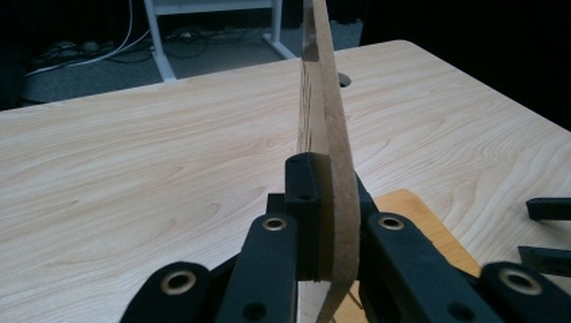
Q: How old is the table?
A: Can't tell from the photo.
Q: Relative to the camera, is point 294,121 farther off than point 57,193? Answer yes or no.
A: yes
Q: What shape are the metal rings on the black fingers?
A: Round
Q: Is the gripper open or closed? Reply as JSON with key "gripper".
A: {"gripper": "closed"}
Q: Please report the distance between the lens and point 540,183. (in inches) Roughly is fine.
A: It's roughly 14 inches from the lens.
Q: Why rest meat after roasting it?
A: Resting lets the juices settle so that less runs out when the meat is cut.
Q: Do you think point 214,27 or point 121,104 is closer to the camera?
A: Point 121,104 is nearer the lens.
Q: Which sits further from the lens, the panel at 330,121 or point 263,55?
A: My answer is point 263,55.
